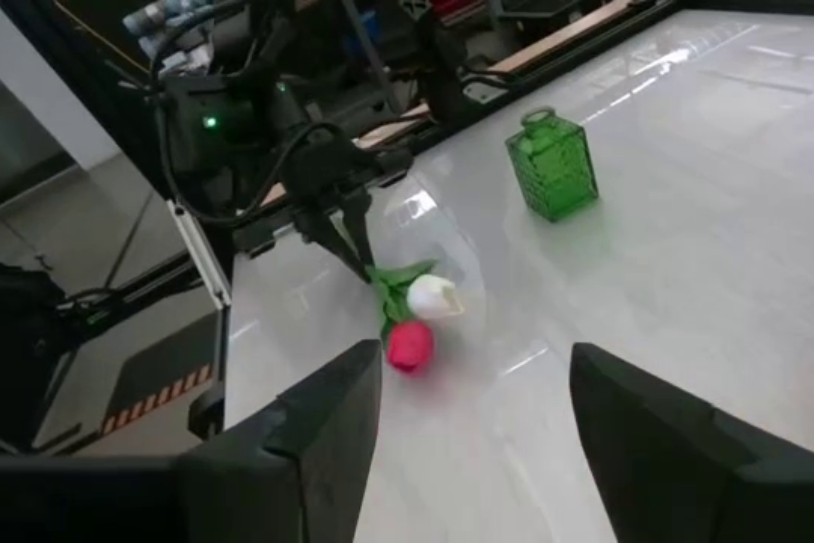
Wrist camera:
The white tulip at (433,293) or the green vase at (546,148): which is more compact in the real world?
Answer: white tulip
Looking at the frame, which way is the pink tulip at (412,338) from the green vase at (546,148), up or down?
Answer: down
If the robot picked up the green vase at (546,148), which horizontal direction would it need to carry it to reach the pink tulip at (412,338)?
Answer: left
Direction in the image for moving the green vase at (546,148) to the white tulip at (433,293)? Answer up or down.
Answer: down
